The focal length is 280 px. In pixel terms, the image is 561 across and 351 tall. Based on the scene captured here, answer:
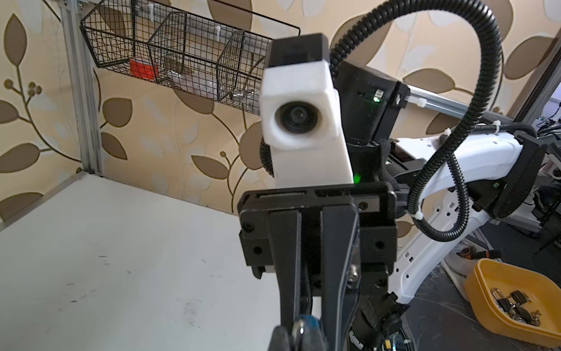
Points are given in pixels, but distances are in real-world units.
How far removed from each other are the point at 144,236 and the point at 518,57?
899 mm

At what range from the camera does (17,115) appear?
606 millimetres

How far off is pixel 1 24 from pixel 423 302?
3.327 feet

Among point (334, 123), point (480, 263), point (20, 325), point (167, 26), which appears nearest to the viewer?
point (334, 123)

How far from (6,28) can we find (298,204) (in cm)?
69.4

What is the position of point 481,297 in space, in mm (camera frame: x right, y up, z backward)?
(483, -275, -626)

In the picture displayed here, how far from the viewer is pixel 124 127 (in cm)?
79.2

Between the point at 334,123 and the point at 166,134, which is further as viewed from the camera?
the point at 166,134

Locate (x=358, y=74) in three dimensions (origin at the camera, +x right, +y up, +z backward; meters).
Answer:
(0.060, 0.071, -0.209)

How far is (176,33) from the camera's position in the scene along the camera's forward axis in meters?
0.631

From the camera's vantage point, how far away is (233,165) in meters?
0.799

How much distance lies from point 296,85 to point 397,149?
0.238 metres

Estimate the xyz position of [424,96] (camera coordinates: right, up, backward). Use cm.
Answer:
(32.5, 16.5, -61.0)

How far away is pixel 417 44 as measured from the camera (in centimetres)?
58.8

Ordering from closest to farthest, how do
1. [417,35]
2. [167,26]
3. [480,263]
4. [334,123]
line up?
[334,123] < [417,35] < [167,26] < [480,263]

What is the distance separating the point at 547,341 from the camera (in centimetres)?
58.0

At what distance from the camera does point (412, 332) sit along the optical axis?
0.577 meters

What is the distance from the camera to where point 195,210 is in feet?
2.472

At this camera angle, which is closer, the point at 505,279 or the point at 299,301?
the point at 299,301

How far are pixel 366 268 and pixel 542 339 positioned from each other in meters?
0.739

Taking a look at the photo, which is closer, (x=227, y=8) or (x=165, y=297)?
(x=165, y=297)

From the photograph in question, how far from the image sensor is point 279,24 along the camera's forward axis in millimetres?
611

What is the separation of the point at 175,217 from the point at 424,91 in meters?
0.658
